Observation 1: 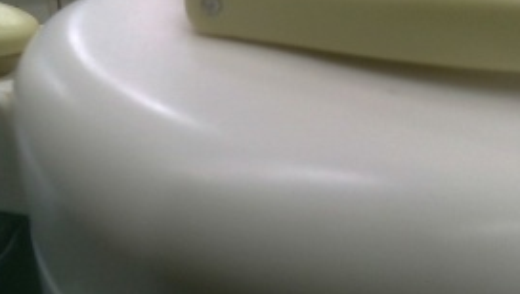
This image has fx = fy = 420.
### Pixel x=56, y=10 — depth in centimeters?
129.2 cm

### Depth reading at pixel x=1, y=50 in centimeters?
5.0 cm

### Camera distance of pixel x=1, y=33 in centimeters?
5.0 cm

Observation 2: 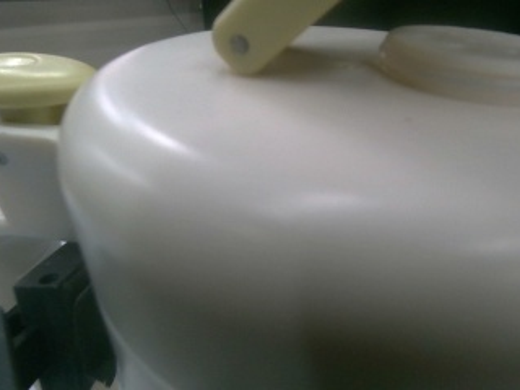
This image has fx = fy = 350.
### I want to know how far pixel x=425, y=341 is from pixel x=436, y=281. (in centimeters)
0.8 cm

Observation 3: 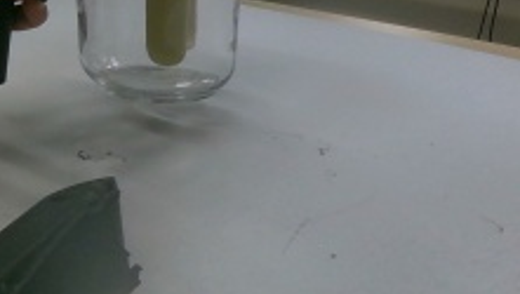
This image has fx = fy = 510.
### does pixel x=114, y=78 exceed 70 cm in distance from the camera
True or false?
False

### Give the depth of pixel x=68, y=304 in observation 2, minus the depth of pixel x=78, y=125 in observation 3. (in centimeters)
-25.6 cm

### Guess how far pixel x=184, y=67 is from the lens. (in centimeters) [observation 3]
28.4 cm

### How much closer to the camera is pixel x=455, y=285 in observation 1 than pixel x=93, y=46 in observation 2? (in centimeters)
120.9 cm

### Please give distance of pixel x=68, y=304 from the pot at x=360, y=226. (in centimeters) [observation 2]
5.5 cm

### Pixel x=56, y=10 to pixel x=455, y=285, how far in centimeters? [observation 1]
149.9 cm

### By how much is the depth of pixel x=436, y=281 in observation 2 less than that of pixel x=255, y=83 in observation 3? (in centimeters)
32.9 cm

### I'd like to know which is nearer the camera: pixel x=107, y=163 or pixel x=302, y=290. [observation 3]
Pixel x=302, y=290

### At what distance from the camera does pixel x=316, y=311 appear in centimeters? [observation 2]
4.4 cm

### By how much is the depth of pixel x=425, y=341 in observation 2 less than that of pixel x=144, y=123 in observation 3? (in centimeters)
27.9 cm

